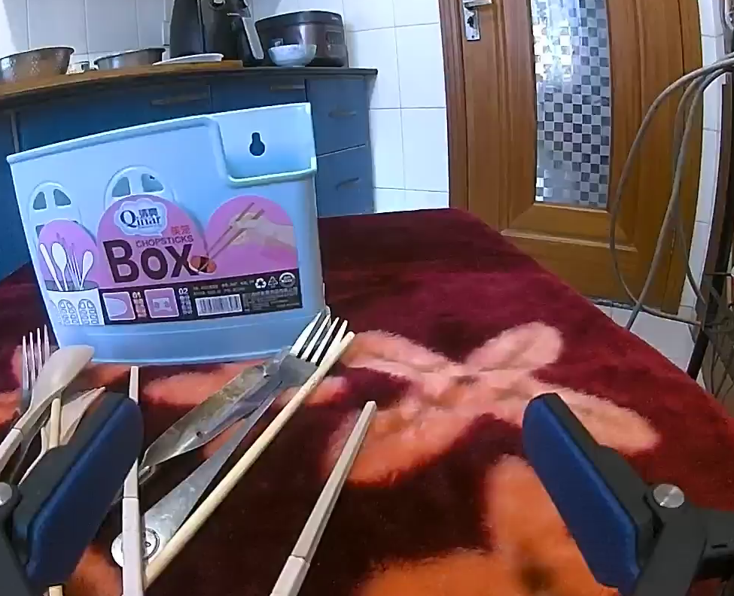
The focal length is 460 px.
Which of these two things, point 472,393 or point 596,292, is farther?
point 596,292

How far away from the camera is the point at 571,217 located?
1444 mm

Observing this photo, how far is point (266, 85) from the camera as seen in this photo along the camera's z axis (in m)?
1.082

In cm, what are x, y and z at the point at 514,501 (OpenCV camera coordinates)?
(5.3, 7.3, 14.8)

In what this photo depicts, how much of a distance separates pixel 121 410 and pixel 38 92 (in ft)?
2.480

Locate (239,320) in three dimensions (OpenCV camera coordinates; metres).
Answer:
(-0.075, 0.014, 0.263)

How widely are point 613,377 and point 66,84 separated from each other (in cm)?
83.9

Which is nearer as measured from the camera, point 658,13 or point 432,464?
point 432,464

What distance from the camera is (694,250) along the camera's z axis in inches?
49.33

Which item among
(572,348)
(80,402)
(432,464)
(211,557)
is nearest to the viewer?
(211,557)

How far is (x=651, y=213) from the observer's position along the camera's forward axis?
130.0 cm

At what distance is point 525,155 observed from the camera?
143.5cm

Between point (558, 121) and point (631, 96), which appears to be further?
point (558, 121)

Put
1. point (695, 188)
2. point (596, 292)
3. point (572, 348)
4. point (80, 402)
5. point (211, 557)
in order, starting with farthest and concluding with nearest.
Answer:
point (596, 292) → point (695, 188) → point (572, 348) → point (80, 402) → point (211, 557)

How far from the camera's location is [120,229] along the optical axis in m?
0.229

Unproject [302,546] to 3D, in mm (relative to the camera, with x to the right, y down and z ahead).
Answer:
(-19, 80, 131)

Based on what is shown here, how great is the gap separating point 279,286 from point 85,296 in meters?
0.123

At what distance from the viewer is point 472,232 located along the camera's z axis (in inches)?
18.58

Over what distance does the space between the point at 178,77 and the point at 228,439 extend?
2.917 ft

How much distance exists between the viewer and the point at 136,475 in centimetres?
16.2

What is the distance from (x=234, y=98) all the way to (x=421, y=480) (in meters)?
1.046

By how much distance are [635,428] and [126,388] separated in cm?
25.6

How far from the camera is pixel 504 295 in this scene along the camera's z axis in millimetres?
332
